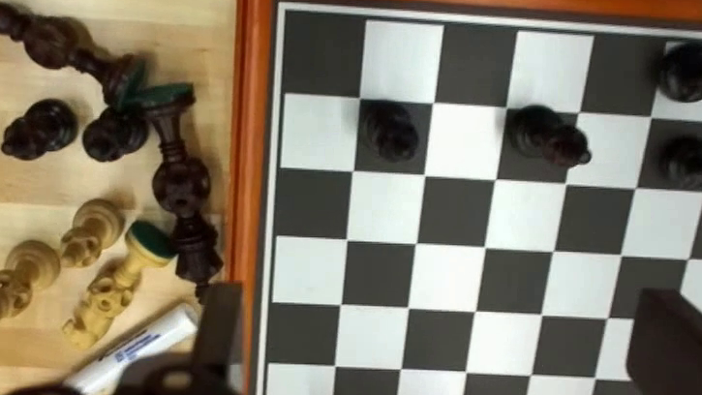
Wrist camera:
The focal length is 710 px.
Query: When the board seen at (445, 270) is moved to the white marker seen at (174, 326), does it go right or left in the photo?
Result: left
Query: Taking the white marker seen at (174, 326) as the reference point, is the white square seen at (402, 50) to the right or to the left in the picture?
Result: right
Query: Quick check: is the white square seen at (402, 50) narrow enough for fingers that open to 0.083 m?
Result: yep
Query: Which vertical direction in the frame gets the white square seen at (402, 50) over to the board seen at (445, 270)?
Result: down
